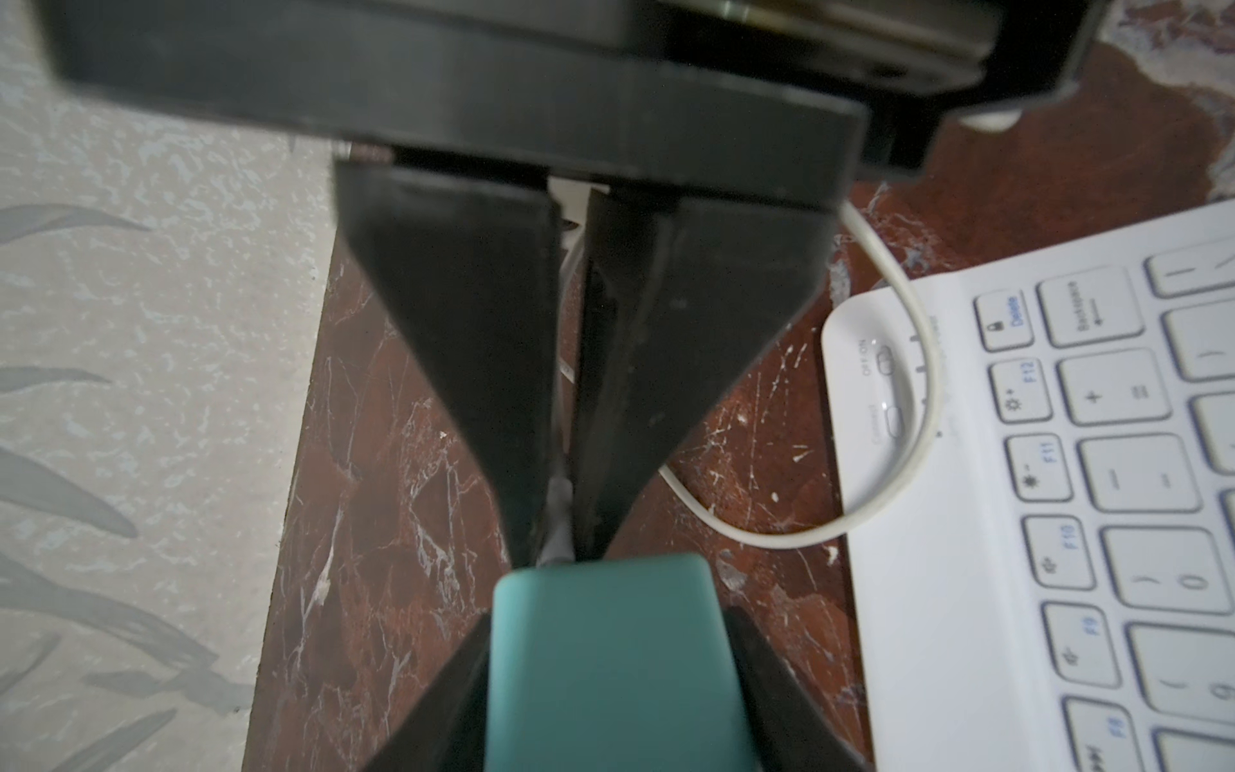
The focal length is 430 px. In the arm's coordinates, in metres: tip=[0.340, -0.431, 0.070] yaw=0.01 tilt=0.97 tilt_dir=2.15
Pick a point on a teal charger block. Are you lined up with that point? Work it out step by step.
Teal charger block: pixel (615, 689)
Going straight down, the gripper lands at: (727, 595)
Error right in the picture ≈ 0.019 m, after correcting for the viewing angle (in raw pixels, the point is left of the landing spot)
Error up in the picture ≈ -0.001 m
Picture right, in the arm's axes = (cos(yaw), sin(yaw)) = (cos(0.01), sin(0.01)) = (1.000, 0.010)
Picture up, in the arm's axes = (-sin(yaw), cos(yaw)) = (-0.010, 1.000)
Move = error right * picture right + error up * picture up = 0.019 * (1.000, 0.010) + (-0.001) * (-0.010, 1.000) = (0.019, -0.001) m
New position = tip + move = (0.340, -0.431) + (0.019, -0.001) = (0.359, -0.432) m
Distance to move = sqrt(0.019^2 + (-0.001)^2) = 0.019 m
Lined up (within 0.02 m)? 0.019 < 0.02, so yes
